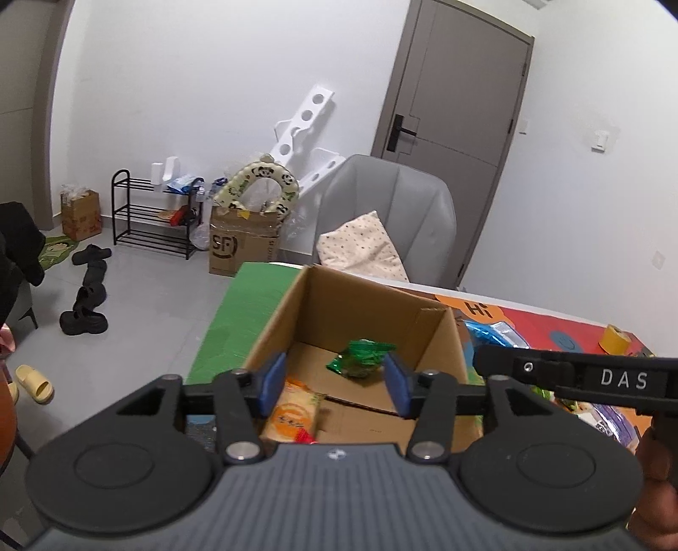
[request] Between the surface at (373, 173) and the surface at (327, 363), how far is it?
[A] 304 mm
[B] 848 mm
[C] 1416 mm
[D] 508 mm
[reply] [B]
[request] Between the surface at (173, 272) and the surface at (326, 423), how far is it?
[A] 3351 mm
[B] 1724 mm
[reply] [B]
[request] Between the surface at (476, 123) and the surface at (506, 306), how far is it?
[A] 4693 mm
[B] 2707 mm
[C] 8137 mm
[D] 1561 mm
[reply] [D]
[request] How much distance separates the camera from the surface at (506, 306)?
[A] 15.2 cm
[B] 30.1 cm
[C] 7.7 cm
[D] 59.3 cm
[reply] [D]
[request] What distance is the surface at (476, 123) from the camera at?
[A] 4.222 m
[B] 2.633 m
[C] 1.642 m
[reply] [C]
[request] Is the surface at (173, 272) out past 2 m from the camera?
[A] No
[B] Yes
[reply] [A]
